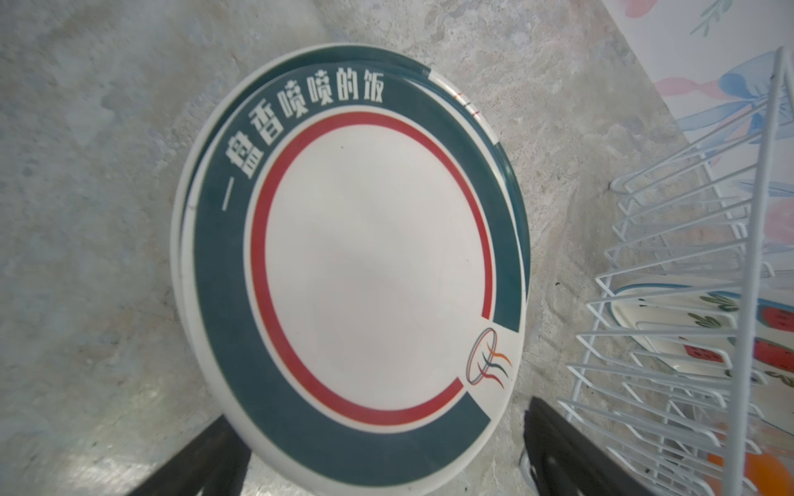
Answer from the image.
Suppose someone pokes the fruit-print plate located at column 712, row 308 so it slides right in the picture; does it go away from the centre or toward the centre of the frame? away from the centre
If the robot was trying to centre the dish rack located at column 646, row 400, did its aim overshoot to the left? yes
